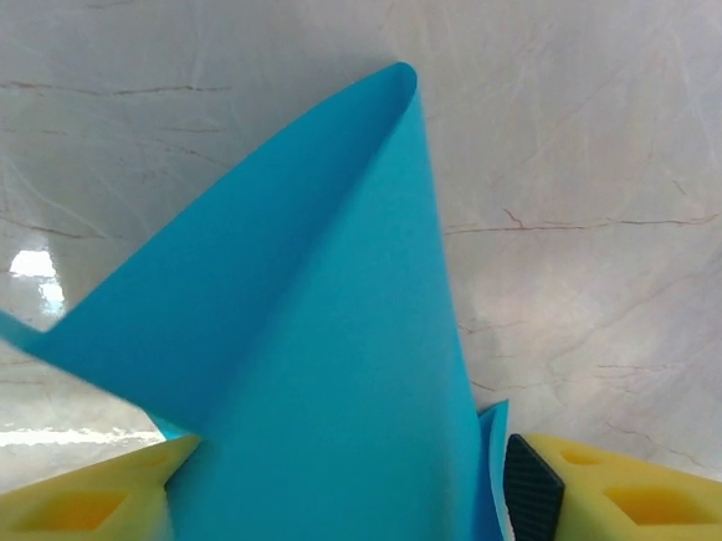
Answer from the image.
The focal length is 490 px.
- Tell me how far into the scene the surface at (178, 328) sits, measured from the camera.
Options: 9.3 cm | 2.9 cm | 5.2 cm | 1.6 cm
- 9.3 cm
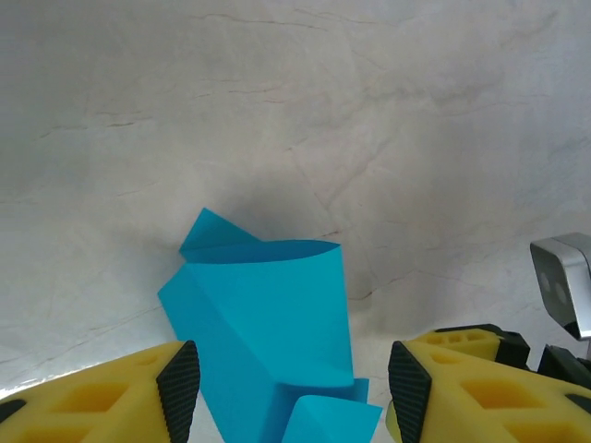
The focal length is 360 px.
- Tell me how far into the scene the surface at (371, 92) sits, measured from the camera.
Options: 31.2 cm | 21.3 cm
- 21.3 cm
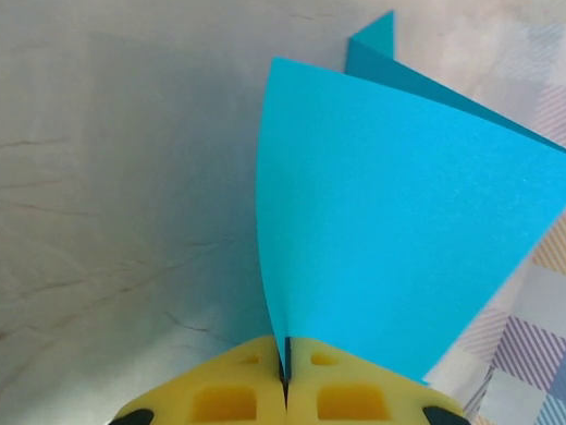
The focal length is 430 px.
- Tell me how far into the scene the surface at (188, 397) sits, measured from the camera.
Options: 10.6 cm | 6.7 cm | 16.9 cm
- 6.7 cm
